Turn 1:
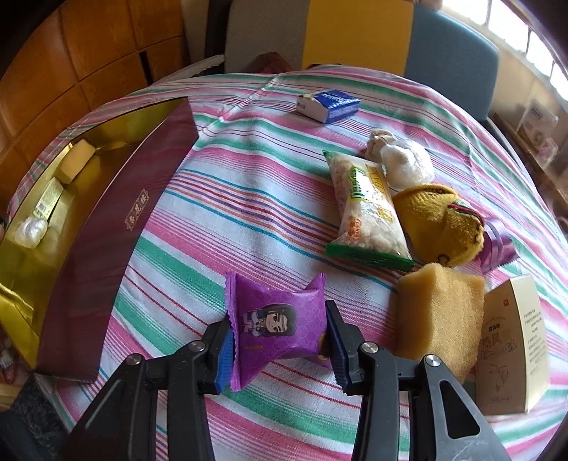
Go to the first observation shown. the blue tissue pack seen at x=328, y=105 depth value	8.3 inches
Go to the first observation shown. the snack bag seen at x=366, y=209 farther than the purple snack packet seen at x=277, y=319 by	1.7 inches
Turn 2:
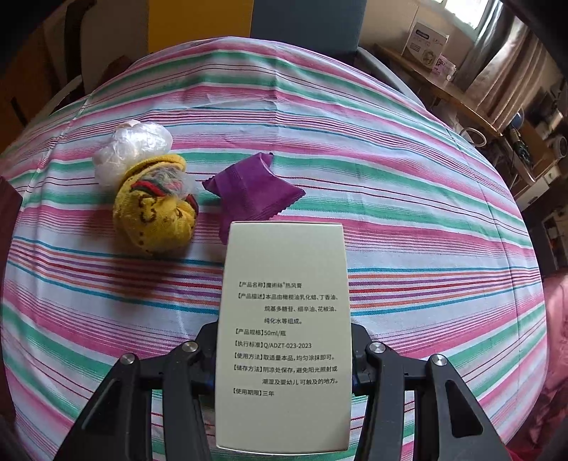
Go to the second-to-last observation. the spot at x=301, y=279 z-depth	5.3 inches
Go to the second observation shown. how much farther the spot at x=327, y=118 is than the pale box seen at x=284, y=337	5.7 inches
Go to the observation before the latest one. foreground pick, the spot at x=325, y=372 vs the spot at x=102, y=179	the spot at x=325, y=372
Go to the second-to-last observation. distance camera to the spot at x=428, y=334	3.4 inches
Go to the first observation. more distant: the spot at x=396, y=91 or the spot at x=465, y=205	the spot at x=396, y=91
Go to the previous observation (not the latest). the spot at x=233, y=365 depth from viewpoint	3.4 inches
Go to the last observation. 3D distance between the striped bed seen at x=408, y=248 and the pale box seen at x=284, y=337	5.5 inches
